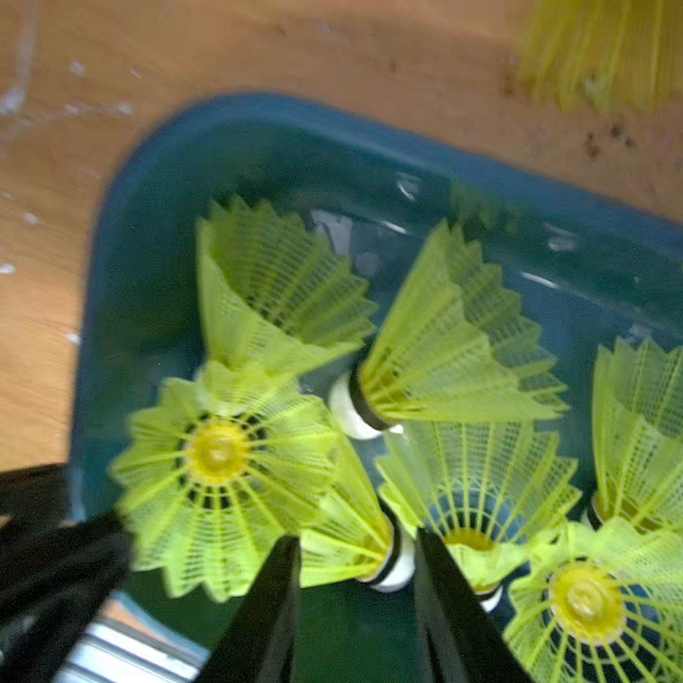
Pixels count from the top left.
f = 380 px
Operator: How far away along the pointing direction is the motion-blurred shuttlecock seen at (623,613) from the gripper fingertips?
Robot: 2.0 cm
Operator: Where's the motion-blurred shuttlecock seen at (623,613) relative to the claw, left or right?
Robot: Right
